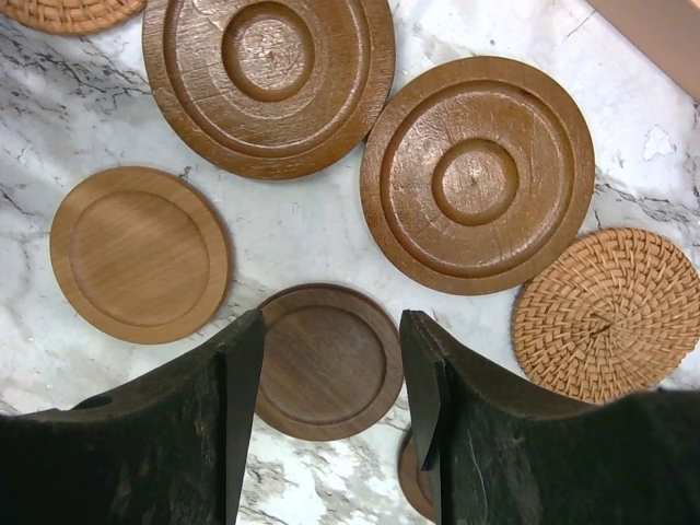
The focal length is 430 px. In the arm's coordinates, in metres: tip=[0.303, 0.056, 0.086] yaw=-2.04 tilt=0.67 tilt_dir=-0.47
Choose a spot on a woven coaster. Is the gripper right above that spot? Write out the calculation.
Woven coaster: pixel (606, 319)
Going straight down, the gripper lands at: (336, 270)
Gap right in the image ~ 0.140 m
Gap up in the image ~ -0.026 m
Image right, in the arm's axes = (cos(yaw), sin(yaw)) = (cos(-2.04), sin(-2.04)) = (-0.452, -0.892)
Image up, in the arm's axes = (-sin(yaw), cos(yaw)) = (0.892, -0.452)
Move = gap right * image right + gap up * image up = 0.140 * (-0.452, -0.892) + (-0.026) * (0.892, -0.452) = (-0.086, -0.113) m
Target = tip + move = (0.303, 0.056) + (-0.086, -0.113) = (0.217, -0.057) m
Length of the move = sqrt((-0.086)**2 + (-0.113)**2) = 0.142 m
Lined up (within 0.02 m)? 0.142 >= 0.02, so no
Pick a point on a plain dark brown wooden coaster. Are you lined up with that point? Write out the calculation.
Plain dark brown wooden coaster: pixel (331, 377)
Going straight down, the gripper lands at: (336, 270)
Gap right in the image ~ -0.003 m
Gap up in the image ~ -0.056 m
Image right, in the arm's axes = (cos(yaw), sin(yaw)) = (cos(-2.04), sin(-2.04)) = (-0.452, -0.892)
Image up, in the arm's axes = (-sin(yaw), cos(yaw)) = (0.892, -0.452)
Move = gap right * image right + gap up * image up = -0.003 * (-0.452, -0.892) + (-0.056) * (0.892, -0.452) = (-0.049, 0.028) m
Target = tip + move = (0.303, 0.056) + (-0.049, 0.028) = (0.254, 0.084) m
Length of the move = sqrt((-0.049)**2 + 0.028**2) = 0.056 m
Lined up (within 0.02 m)? 0.056 >= 0.02, so no
